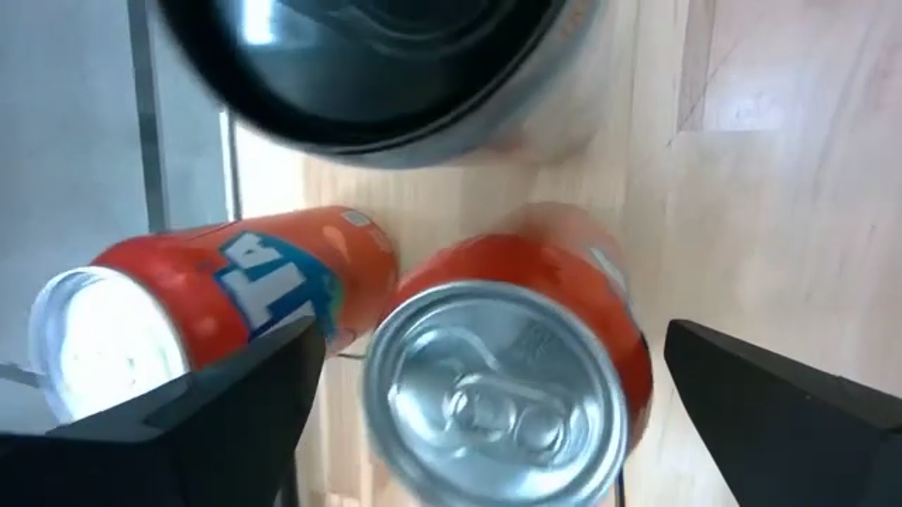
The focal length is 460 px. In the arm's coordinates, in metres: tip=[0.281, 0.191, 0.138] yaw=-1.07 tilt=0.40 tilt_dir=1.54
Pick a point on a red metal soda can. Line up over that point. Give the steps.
Red metal soda can: at (143, 316)
Spot straight below the gripper: (497, 337)
Error right in the image ≈ -0.084 m
Error up in the image ≈ 0.004 m
Image right, in the arm's axes = (cos(yaw), sin(yaw)) = (cos(-1.07), sin(-1.07)) = (0.480, -0.877)
Image up, in the arm's axes = (-sin(yaw), cos(yaw)) = (0.877, 0.480)
Move = error right × image right + error up × image up = -0.084 × (0.480, -0.877) + 0.004 × (0.877, 0.480) = (-0.037, 0.076) m
New position = tip + move = (0.281, 0.191) + (-0.037, 0.076) = (0.244, 0.267) m
Length of the move = √((-0.037)² + 0.076²) = 0.085 m
Already lined up (within 0.02 m)? 0.085 ≥ 0.02, so no
